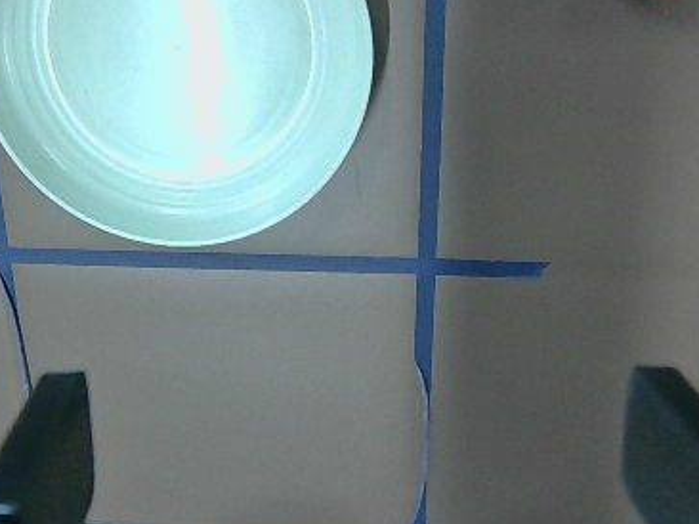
Before approaching the plate seen at (172, 43), the arm must first move 3.1 inches to the left and 1.7 inches up.
Moving straight along its axis, the tool tip reaches the level of the plate seen at (172, 43) after 11.8 inches.
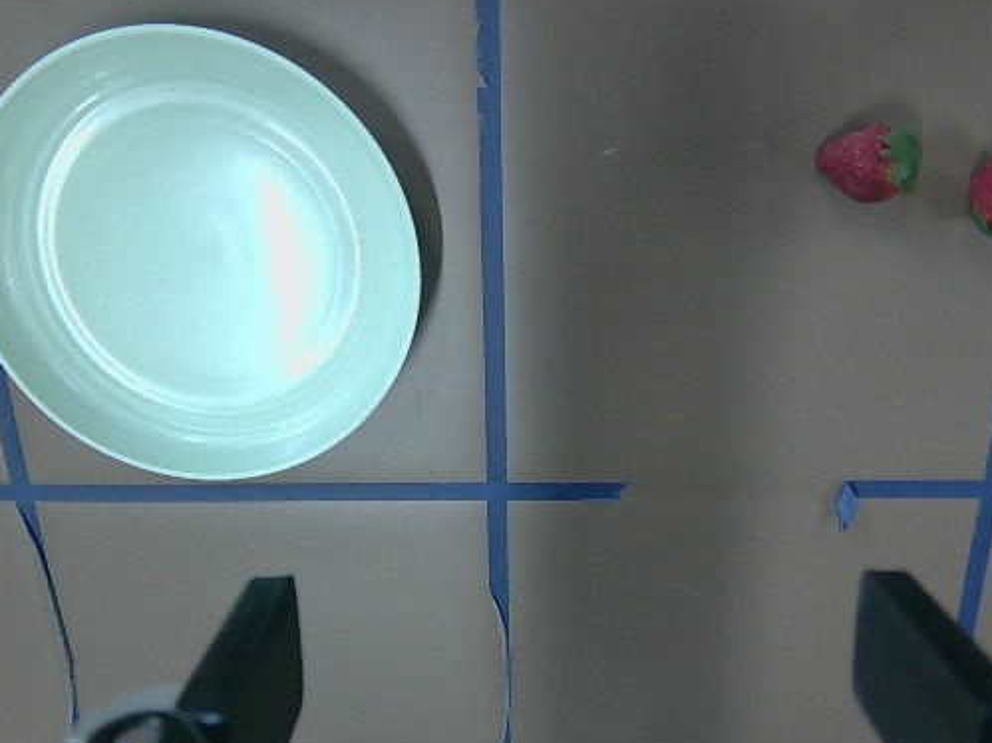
Before approaching the plate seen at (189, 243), the arm must first move 6.2 inches to the left and 1.6 inches up.
Moving straight along its axis, the tool tip reaches the level of the plate after 10.4 inches.
